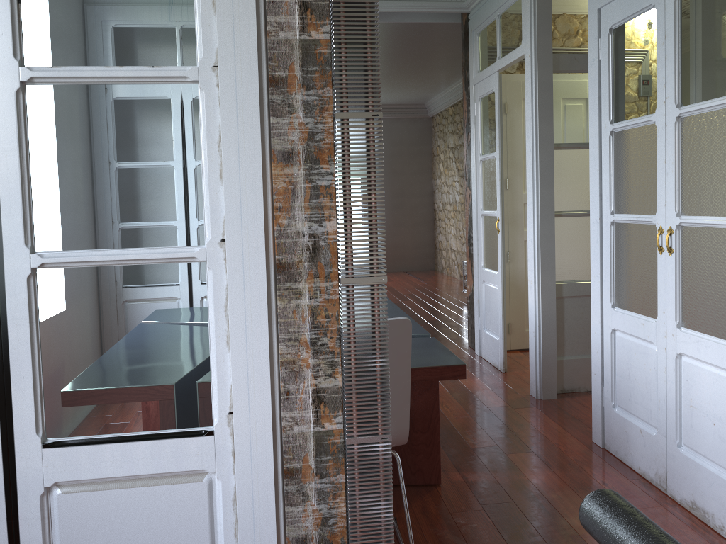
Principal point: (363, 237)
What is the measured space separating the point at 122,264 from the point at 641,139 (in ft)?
7.41

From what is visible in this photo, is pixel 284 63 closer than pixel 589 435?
Yes

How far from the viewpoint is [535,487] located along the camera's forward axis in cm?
276

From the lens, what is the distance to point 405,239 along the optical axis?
11.5 m

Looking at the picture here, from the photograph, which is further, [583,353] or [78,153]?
[583,353]

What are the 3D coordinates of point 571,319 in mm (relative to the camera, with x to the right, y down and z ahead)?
(1356, 534, 4075)

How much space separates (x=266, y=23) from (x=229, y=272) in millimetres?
600

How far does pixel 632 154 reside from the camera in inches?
112

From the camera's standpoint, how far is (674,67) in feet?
8.20

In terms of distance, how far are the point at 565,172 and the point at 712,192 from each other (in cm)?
170

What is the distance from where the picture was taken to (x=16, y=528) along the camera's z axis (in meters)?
1.49

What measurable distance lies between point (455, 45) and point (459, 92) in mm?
2383

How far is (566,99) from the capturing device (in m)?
3.99

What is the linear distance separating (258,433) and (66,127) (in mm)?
866

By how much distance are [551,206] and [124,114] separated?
297cm

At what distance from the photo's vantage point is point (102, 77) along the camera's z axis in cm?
147

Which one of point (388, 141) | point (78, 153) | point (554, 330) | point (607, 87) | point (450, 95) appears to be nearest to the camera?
point (78, 153)

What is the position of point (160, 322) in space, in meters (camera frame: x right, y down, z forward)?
(-0.49, 0.21, 1.53)

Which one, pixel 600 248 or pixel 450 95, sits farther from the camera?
pixel 450 95

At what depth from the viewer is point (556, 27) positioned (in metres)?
5.17

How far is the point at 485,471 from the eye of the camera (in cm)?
294

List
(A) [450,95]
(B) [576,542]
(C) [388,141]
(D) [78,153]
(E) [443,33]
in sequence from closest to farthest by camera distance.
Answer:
(D) [78,153], (B) [576,542], (E) [443,33], (A) [450,95], (C) [388,141]

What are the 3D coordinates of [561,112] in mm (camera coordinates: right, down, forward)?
(1265, -789, 3993)
